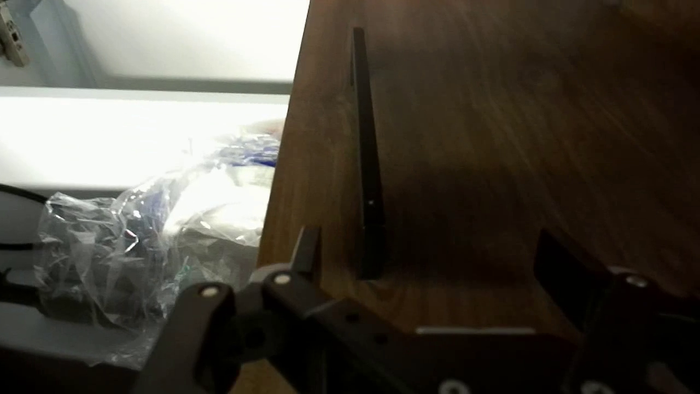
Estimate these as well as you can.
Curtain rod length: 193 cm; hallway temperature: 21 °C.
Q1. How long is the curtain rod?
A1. 193 cm

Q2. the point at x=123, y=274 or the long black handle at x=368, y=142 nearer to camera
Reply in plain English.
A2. Pretty sure it's the long black handle at x=368, y=142.

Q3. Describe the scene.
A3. A dark brown wood-grain surface fills much of the view, with a long, thin black bar fixed to it or resting on it. To the left is a bright white area with crumpled clear plastic and dark cables. Black gripper parts with visible screws reach in from the bottom.

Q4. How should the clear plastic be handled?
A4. Pinch a loose fold gently.

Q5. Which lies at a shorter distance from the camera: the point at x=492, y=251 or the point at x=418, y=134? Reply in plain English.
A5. The point at x=492, y=251 is nearer the lens.

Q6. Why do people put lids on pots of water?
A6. A lid traps heat, so the water boils sooner.

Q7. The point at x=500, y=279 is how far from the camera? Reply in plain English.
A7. Close to 180 mm.

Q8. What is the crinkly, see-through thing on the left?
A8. It looks like a clear plastic bag or wrapping.

